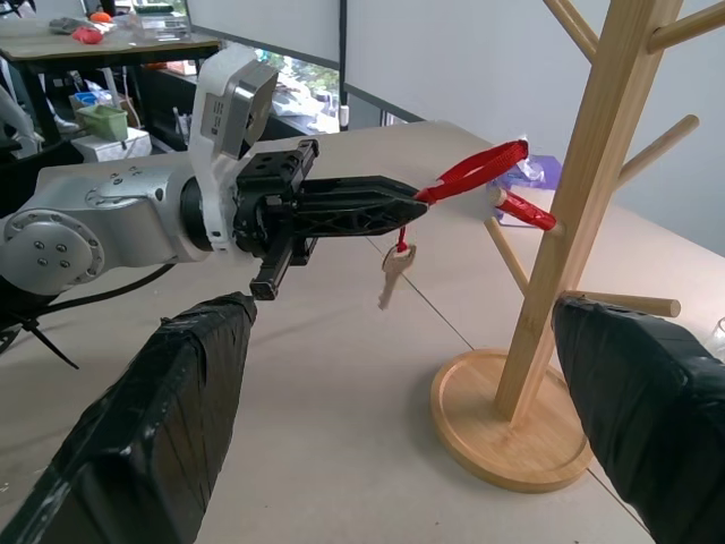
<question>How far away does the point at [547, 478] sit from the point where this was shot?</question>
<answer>Roughly 297 millimeters.</answer>
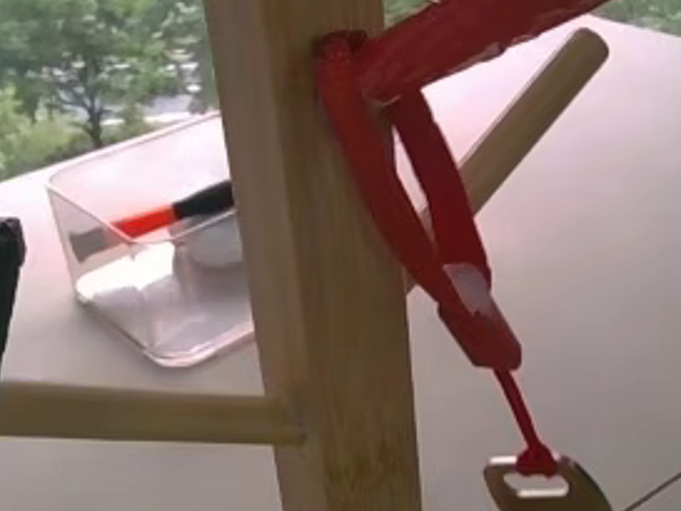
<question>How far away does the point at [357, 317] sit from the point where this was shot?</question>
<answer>Roughly 178 millimeters.</answer>
